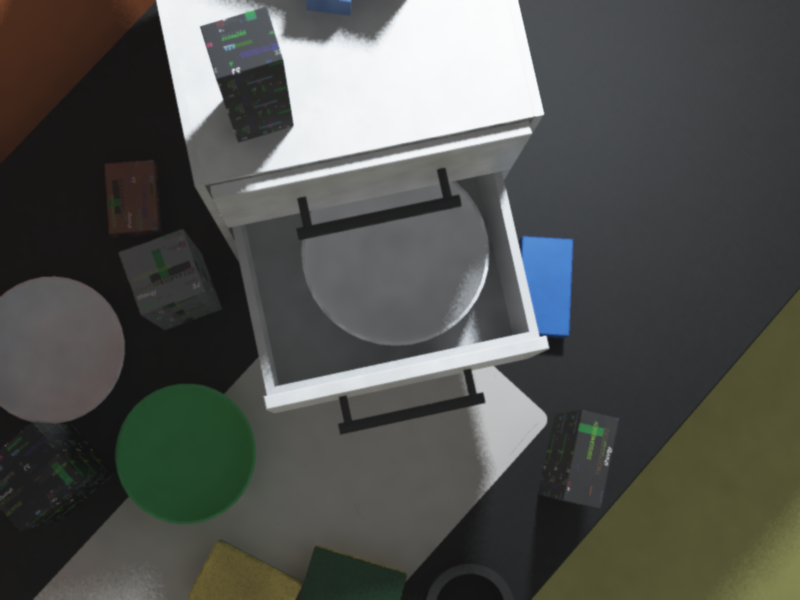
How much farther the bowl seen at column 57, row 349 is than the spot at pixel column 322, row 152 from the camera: 0.4 meters.
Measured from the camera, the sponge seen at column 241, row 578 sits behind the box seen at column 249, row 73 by 0.6 meters.
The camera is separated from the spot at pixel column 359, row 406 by 1.6 meters.
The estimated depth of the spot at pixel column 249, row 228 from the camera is 1.4 meters.
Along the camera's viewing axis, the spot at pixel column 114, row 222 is 1.5 meters out.
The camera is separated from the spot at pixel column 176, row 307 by 1.4 meters.
